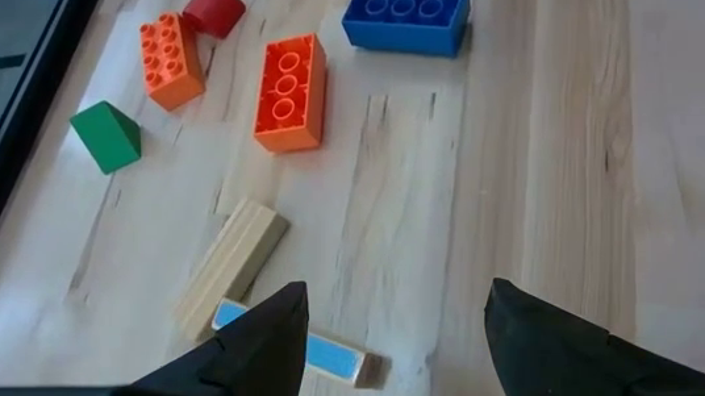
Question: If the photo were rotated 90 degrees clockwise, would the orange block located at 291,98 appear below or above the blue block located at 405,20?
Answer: above

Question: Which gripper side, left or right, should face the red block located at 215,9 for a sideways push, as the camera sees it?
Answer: left

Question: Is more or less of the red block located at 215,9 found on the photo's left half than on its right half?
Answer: more

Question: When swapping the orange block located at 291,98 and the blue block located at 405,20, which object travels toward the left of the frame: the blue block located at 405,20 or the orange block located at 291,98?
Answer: the blue block

